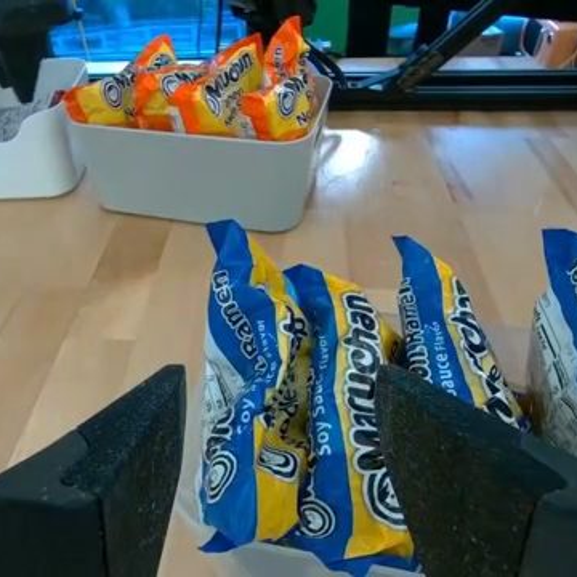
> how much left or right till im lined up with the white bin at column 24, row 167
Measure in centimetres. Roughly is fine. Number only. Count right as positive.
-18
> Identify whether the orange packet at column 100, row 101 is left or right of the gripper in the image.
left
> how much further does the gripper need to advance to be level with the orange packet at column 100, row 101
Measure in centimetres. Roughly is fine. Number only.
33
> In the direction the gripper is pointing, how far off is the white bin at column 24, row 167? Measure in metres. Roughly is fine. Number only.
0.35
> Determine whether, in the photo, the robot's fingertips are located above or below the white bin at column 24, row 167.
below
